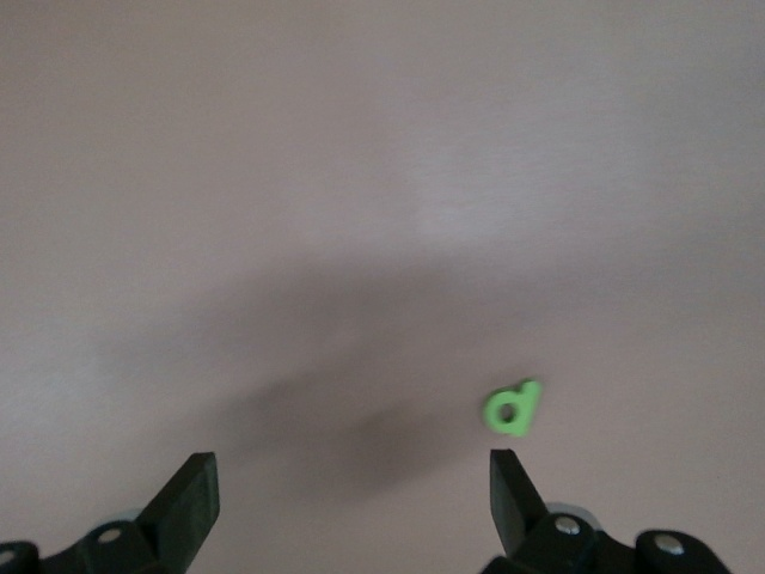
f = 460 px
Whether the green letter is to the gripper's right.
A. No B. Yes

B

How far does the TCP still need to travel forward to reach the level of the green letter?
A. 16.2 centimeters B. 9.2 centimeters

B

